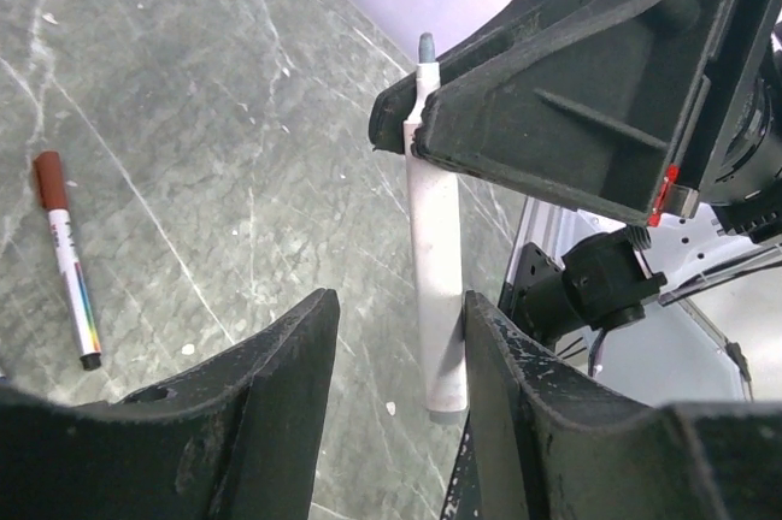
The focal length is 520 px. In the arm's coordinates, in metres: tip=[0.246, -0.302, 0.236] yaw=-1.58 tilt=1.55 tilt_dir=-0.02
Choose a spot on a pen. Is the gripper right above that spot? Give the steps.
Pen: at (48, 161)
Spot straight below the gripper: (400, 301)
Offset right in the image ~ -0.125 m
Offset up in the image ~ 0.155 m
Image right, in the arm's axes = (cos(yaw), sin(yaw)) = (cos(-1.58), sin(-1.58)) = (-0.009, -1.000)
Image up, in the arm's axes = (-sin(yaw), cos(yaw)) = (1.000, -0.009)
Move = offset right * image right + offset up * image up = -0.125 * (-0.009, -1.000) + 0.155 * (1.000, -0.009) = (0.156, 0.124) m
New position = tip + move = (0.246, -0.302) + (0.156, 0.124) = (0.402, -0.178) m
Length of the move = sqrt(0.156**2 + 0.124**2) = 0.199 m
Lined up (within 0.02 m)? 0.199 >= 0.02, so no
